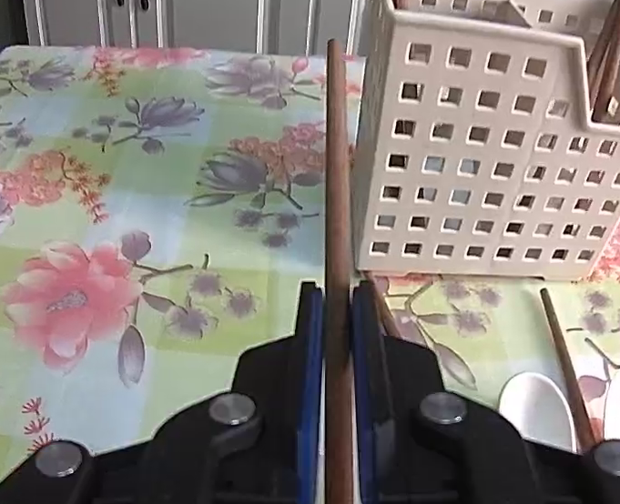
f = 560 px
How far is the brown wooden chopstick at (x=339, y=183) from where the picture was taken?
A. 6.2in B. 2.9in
A. 6.2in

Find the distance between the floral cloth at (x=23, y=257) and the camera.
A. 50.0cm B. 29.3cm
B. 29.3cm

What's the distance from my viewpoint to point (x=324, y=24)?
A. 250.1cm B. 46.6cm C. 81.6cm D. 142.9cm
C. 81.6cm

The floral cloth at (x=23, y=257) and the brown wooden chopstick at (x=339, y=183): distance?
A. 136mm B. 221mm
B. 221mm

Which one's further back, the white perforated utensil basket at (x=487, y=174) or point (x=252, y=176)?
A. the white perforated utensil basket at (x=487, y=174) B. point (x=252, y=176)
B. point (x=252, y=176)

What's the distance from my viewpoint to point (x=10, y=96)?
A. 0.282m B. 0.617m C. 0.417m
C. 0.417m

